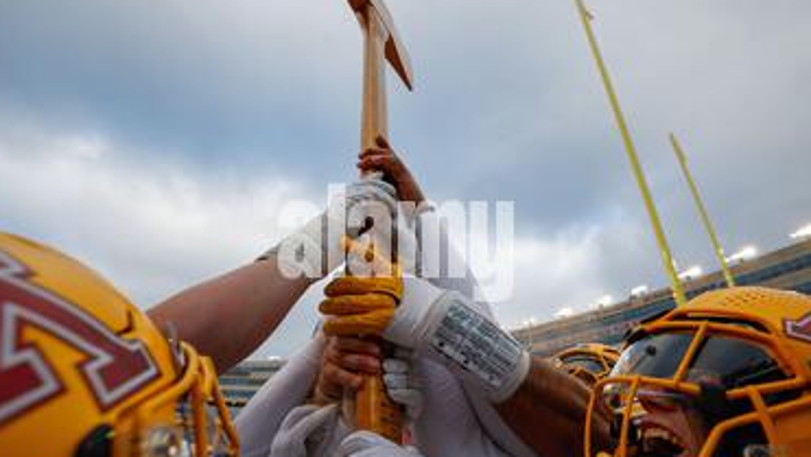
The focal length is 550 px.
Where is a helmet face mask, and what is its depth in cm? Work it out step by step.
Pixel: (694, 401)
Edges: (589, 453), (790, 366)
Size in pixels = √((790 - 589)² + (453 - 366)²) = 219 px
Real size ≈ 24.4 cm
Distance from the camera = focal length · real size / size in pixels = 550 · 24.4 / 219 = 61.3 cm
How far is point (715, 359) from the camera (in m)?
0.607
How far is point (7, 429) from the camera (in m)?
0.346
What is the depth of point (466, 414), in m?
0.750
